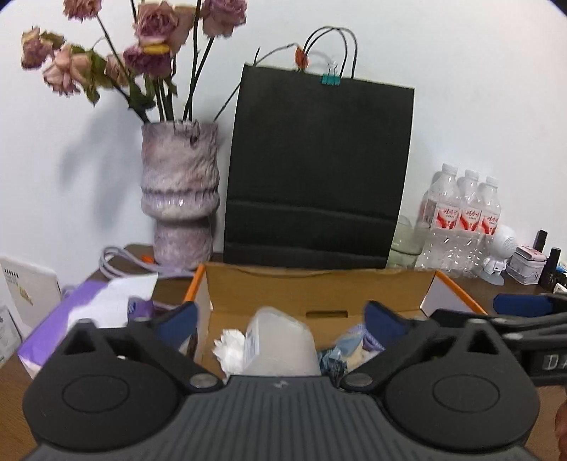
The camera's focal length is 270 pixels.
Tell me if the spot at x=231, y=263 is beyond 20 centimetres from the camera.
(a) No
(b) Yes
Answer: b
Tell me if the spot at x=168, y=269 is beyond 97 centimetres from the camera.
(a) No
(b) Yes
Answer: a
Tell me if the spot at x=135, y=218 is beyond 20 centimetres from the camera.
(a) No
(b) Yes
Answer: b
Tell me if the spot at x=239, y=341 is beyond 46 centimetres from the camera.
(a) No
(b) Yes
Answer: a
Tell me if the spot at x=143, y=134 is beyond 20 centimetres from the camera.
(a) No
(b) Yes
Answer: b
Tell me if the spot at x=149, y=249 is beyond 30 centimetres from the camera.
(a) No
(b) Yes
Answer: b
